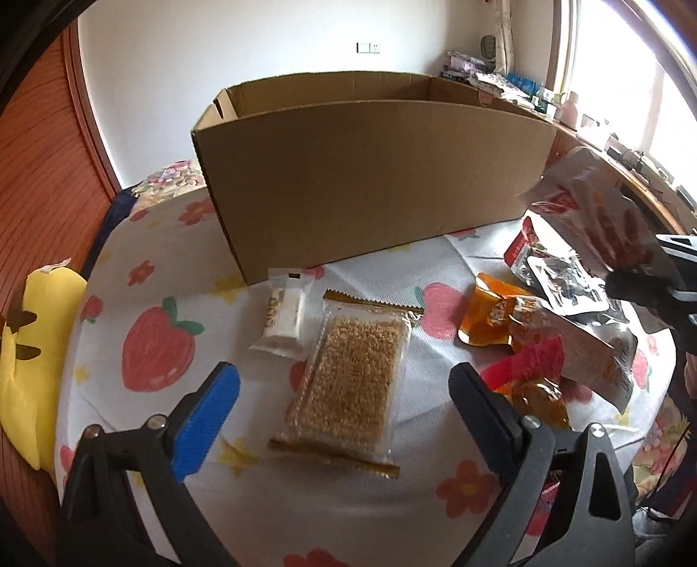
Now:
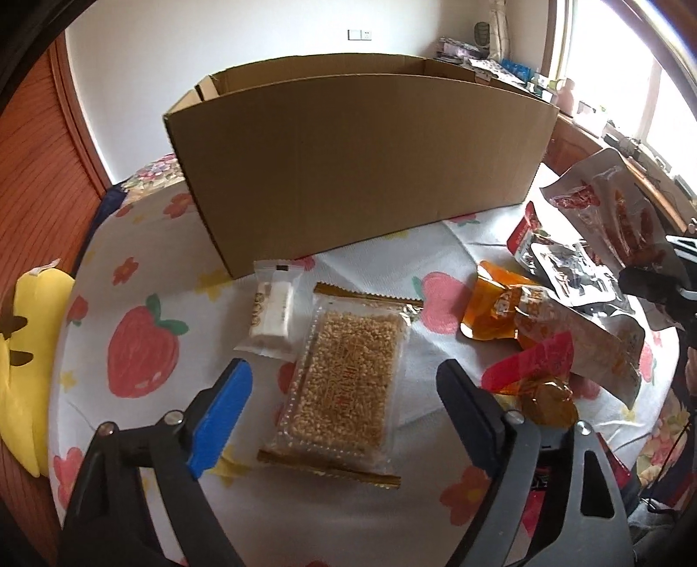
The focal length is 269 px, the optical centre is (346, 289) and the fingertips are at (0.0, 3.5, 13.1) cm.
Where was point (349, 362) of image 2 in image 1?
[355, 362]
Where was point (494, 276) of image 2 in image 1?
[491, 287]
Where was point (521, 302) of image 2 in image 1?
[515, 310]
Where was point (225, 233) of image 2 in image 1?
[243, 243]
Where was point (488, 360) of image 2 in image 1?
[483, 363]
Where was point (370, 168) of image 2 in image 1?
[377, 186]
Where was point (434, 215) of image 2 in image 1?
[437, 229]
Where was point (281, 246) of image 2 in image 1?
[294, 256]
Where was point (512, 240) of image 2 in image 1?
[509, 253]
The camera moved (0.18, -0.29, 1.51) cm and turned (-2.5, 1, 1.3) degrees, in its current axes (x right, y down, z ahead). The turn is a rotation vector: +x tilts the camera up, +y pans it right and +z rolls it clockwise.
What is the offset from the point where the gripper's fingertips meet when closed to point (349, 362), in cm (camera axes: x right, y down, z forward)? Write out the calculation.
Match in image 1: (355, 362)
Lens distortion: small
With the camera's turn undone = (355, 362) rotated by (2.5, -1, -1.3) degrees = (352, 349)
Shift in y = 349 - 362 = -13 px
Pixels from centre = 349 - 289 = 60 px
Depth = (focal length * move down - pixels from centre * move ahead) / shift = (269 * (-0.29) - 60 * 1.51) / (-13) = (-78.01 - 90.6) / (-13) = -168.61 / (-13) = 13.0 cm
Right of the camera = (x - centre x) * depth / focal length = (349 - 346) * 13.0 / 269 = 0.1 cm
Down from the camera = (y - centre y) * depth / focal length = (362 - 289) * 13.0 / 269 = 3.5 cm
From the fingertips = (right, down, depth) - fingertips = (0.1, 3.5, 13.0) - (0.0, 3.5, 13.1) = (0.1, 0.0, -0.1) cm
Between the fingers? yes
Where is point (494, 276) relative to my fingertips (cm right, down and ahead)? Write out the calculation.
Match in image 1: (491, 287)
Lens distortion: too large to triangulate
Depth ~ 16.5 cm
Right of the camera ~ 10.3 cm
Down from the camera ~ -0.9 cm
From the fingertips = (right, down, depth) - fingertips = (10.3, -0.9, 16.5) - (0.0, 3.5, 13.1) = (10.3, -4.4, 3.4) cm
Between the fingers? no
